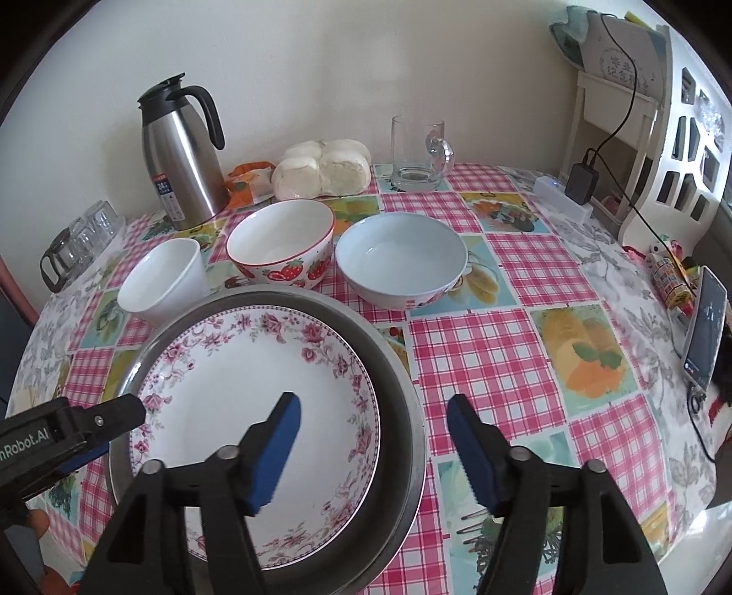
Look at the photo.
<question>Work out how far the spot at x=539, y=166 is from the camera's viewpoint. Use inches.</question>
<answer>I'd say 19.9 inches.</answer>
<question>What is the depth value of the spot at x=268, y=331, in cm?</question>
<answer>The camera is 20.2 centimeters from the spot at x=268, y=331.</answer>
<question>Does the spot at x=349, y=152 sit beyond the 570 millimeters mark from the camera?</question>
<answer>No</answer>
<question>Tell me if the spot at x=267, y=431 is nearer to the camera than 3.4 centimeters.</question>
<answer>No</answer>
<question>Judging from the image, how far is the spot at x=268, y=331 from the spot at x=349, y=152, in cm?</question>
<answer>~30.2 centimeters</answer>
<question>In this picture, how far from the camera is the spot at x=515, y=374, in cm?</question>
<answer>Estimated at 21.7 centimeters.</answer>
